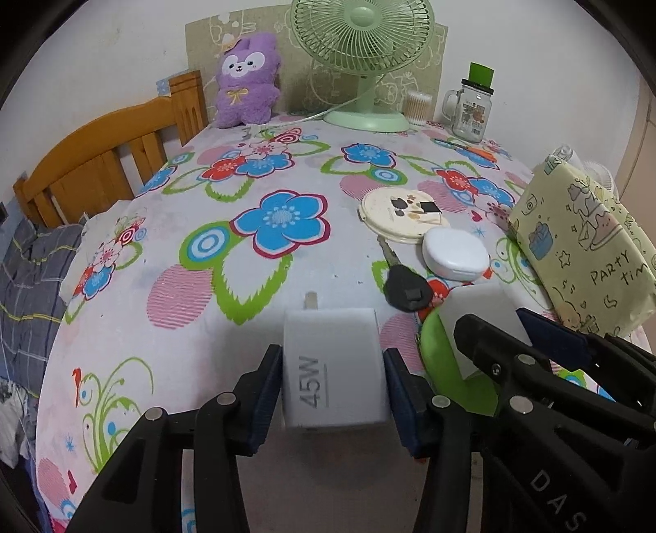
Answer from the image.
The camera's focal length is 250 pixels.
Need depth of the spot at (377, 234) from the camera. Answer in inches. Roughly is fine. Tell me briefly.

The camera is separated from the spot at (377, 234) by 8in.

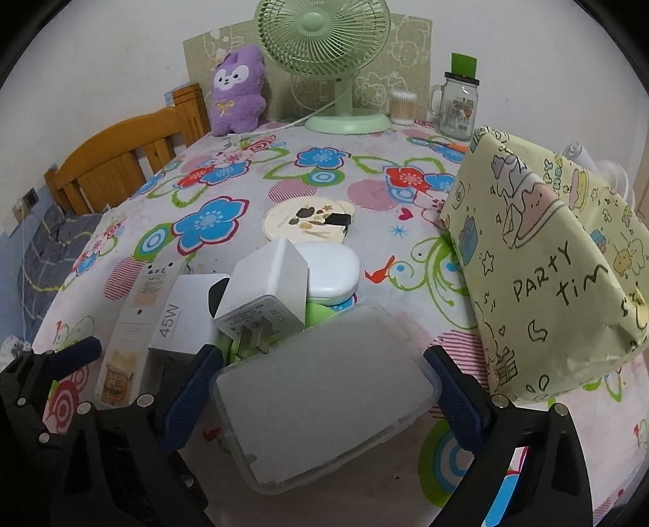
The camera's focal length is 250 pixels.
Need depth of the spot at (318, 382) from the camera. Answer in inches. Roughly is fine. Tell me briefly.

The camera is separated from the spot at (318, 382) by 3in.

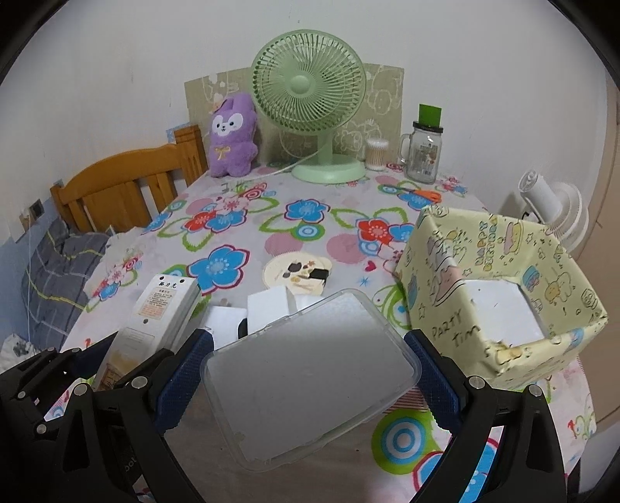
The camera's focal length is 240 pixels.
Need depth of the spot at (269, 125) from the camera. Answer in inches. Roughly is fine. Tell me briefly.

The camera is separated from the spot at (269, 125) by 22in.

